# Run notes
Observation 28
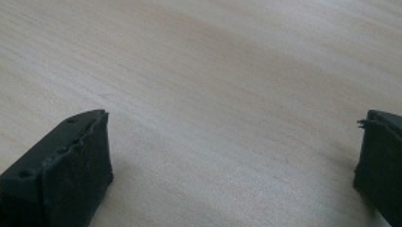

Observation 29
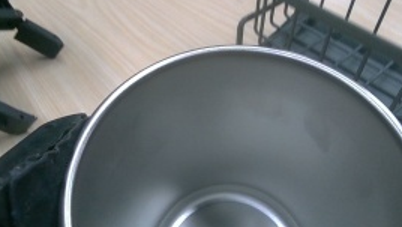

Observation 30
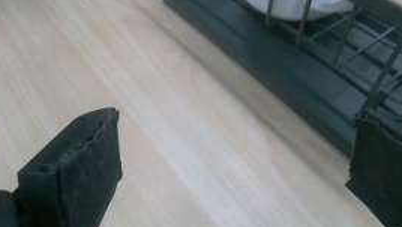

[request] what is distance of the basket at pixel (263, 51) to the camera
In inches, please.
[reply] 9.7
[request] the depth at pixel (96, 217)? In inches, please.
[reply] 3.2
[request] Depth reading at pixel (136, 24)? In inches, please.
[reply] 11.6
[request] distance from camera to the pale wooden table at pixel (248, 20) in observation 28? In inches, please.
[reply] 5.3
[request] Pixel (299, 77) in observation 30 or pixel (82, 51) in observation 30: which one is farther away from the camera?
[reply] pixel (82, 51) in observation 30
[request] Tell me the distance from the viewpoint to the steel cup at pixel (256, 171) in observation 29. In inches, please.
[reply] 4.2
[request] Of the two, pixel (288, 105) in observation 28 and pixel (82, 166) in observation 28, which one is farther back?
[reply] pixel (288, 105) in observation 28
